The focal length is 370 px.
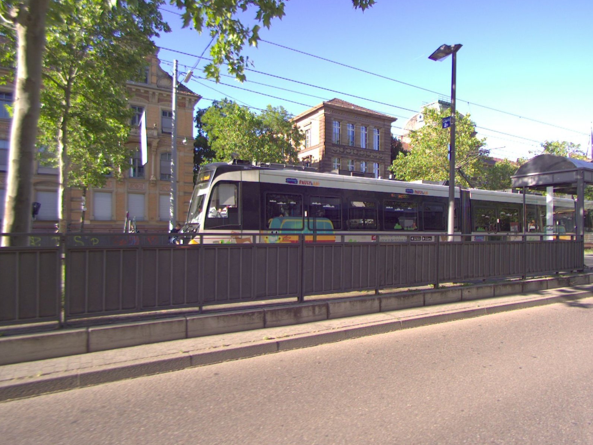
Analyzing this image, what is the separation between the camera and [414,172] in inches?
1711

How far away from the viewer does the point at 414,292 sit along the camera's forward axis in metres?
6.18

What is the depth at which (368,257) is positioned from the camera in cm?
582

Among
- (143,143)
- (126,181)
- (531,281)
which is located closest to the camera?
(531,281)

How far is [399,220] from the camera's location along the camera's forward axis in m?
18.3

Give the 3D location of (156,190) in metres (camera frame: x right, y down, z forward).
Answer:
(-13.62, -2.95, 36.06)

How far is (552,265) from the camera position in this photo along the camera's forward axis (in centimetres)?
870

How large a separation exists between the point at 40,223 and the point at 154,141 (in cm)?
1212

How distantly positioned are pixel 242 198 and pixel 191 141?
27834 millimetres

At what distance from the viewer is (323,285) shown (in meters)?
5.43

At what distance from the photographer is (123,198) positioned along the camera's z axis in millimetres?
34562

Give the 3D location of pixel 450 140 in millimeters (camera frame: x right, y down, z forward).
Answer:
(3009, -1539, 7144)

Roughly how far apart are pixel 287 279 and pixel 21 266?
299 centimetres

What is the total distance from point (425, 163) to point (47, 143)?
36.5 metres

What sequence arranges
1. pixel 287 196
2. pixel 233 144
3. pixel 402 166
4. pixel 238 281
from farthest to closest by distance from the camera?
1. pixel 402 166
2. pixel 233 144
3. pixel 287 196
4. pixel 238 281

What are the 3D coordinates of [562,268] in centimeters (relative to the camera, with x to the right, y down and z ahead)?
(687, 114, 940)

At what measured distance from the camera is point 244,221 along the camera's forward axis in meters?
12.1

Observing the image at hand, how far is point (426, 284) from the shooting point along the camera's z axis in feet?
21.6

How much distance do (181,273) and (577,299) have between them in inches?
306

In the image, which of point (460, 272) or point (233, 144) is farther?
point (233, 144)

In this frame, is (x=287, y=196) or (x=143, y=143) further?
(x=143, y=143)

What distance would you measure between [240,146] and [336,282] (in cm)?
2248

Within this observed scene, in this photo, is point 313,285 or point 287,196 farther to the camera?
point 287,196
